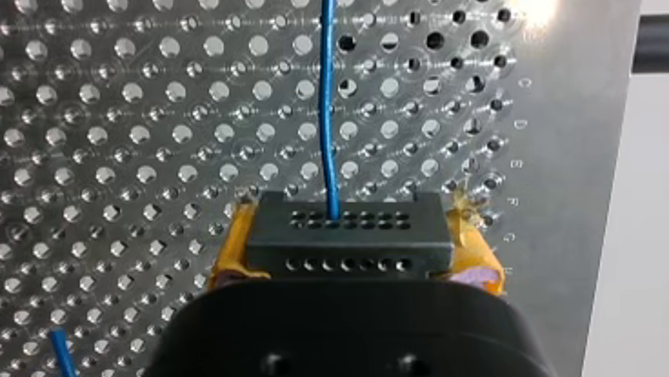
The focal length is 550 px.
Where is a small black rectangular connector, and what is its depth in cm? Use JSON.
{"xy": [388, 239], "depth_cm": 11.1}
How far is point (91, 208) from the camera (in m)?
0.28
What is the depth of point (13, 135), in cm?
26.3
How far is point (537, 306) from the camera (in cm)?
32.8
